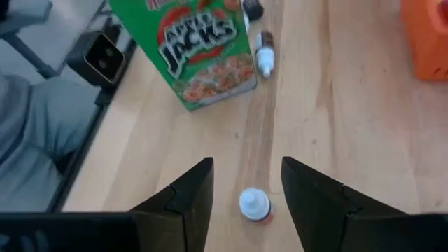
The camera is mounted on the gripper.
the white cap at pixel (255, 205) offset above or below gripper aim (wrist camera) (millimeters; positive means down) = 33
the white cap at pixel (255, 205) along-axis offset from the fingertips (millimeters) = 11
